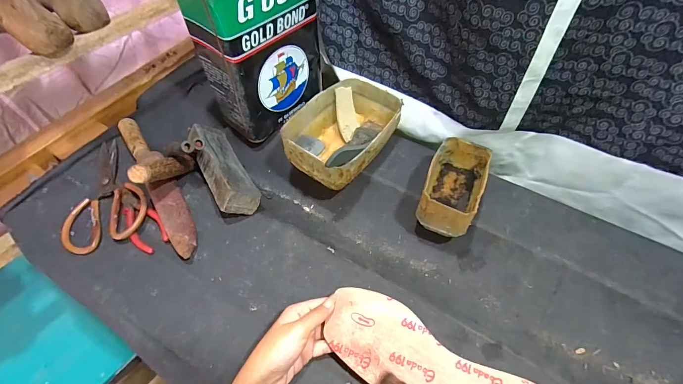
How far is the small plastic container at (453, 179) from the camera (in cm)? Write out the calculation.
Edges: (469, 141), (438, 234)
True span ≈ 13.4 cm
Span in pixels = √((469 − 438)² + (234 − 141)²) = 98 px
Focal length ≈ 340 px
Depth = focal length × true span ÷ span in pixels = 340 × 13.4 ÷ 98 = 46.5 cm
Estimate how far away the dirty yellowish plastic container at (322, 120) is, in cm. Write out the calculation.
Edges: (378, 87), (301, 171)
True span ≈ 17.6 cm
Span in pixels = √((378 − 301)² + (171 − 87)²) = 114 px
Depth = focal length × true span ÷ span in pixels = 340 × 17.6 ÷ 114 = 52.5 cm
